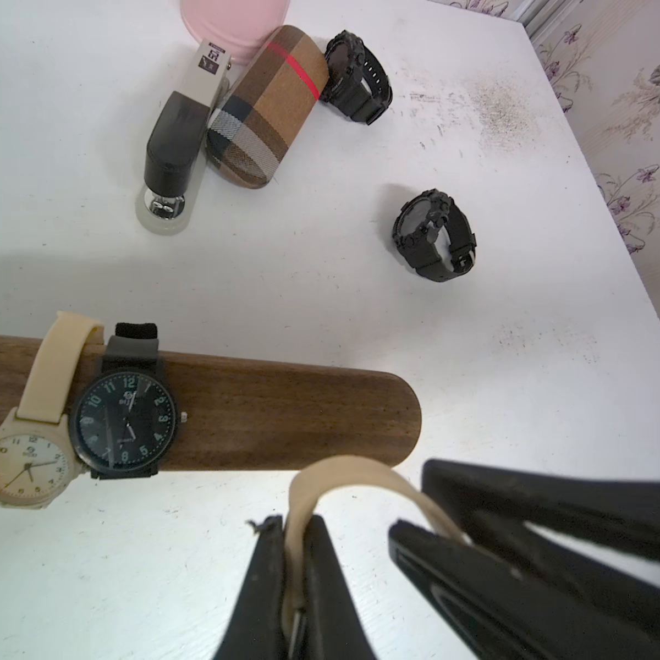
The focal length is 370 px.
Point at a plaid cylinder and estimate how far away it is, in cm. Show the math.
Position in the image: (255, 125)
Edges: (234, 87), (301, 126)
Span in the image = √((301 - 234)² + (126 - 87)²) = 78 px
Real span ≈ 5.8 cm
Depth = focal length × real span / span in the image = 370 × 5.8 / 78 = 27.5 cm
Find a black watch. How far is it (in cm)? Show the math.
Position in the image: (354, 67)
Edges: (325, 59), (391, 101)
Span in the image = √((391 - 325)² + (101 - 59)²) = 78 px
Real span ≈ 7.3 cm
Depth = focal length × real span / span in the image = 370 × 7.3 / 78 = 34.6 cm
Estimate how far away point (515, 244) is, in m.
0.41
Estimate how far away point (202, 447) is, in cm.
16.4
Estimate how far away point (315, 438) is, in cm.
18.4
